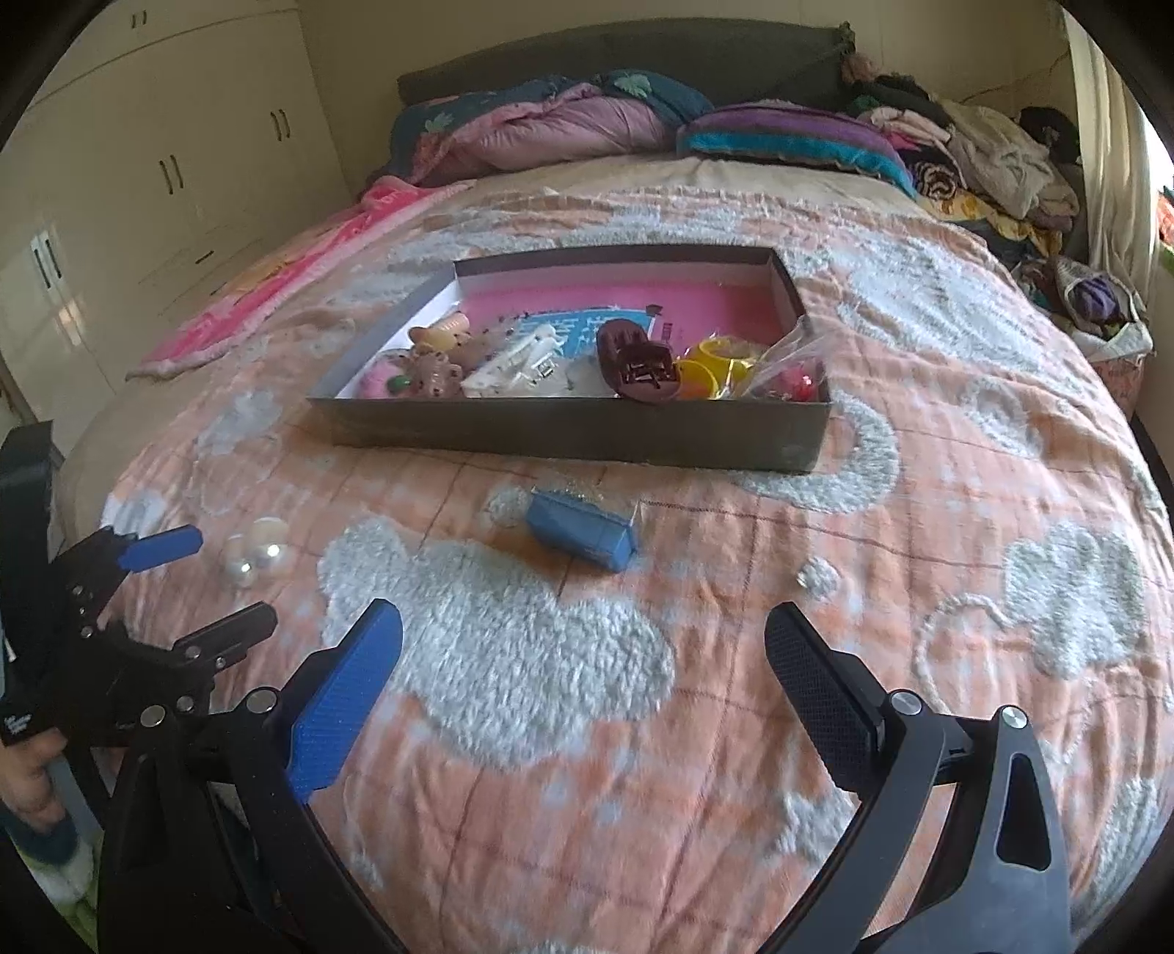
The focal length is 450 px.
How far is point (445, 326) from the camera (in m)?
0.291
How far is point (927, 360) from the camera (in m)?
0.243
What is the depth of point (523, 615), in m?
0.181
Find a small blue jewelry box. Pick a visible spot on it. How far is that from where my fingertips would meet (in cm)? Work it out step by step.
Where the fingertips would meet: pixel (587, 605), depth ≈ 12.9 cm
Small blue jewelry box: pixel (582, 529), depth ≈ 17.6 cm
Forward = object depth - fingertip depth = 17.6 - 12.9 = 4.7 cm
Right of the fingertips ≈ -0.1 cm
Down from the fingertips ≈ -1.8 cm
Total distance = √(forward² + right² + down²) = √(4.7² + (-0.1)² + (-1.8)²) = 5.0 cm
